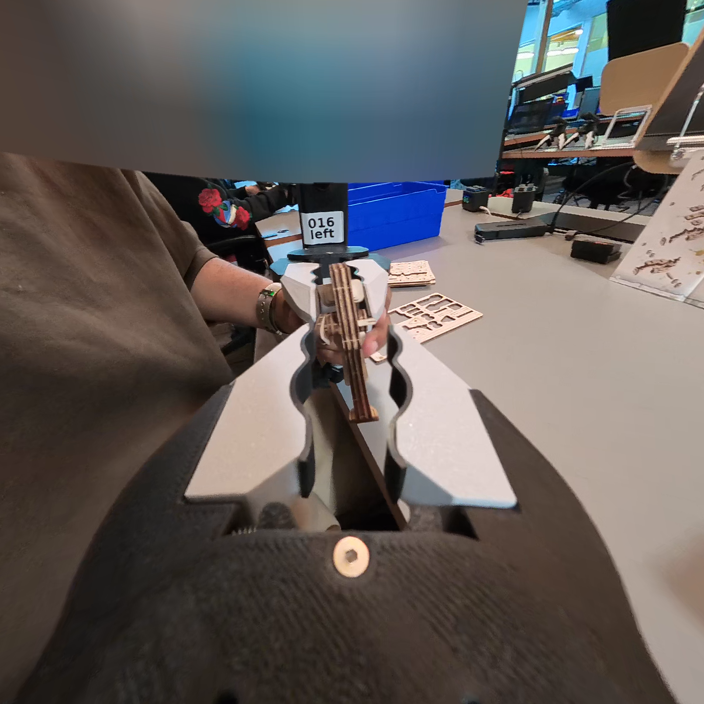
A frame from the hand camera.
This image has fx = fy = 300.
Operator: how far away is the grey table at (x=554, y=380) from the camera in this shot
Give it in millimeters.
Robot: Roughly 281 millimeters
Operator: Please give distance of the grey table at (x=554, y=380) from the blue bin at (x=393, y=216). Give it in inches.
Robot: Roughly 18.8 inches
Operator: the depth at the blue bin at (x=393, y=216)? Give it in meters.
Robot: Roughly 0.625 meters
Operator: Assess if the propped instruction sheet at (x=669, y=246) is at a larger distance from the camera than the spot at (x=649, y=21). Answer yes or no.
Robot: No
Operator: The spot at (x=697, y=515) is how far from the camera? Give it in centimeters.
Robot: Roughly 17.8 centimeters
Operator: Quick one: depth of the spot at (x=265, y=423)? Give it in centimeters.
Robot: Roughly 8.0 centimeters
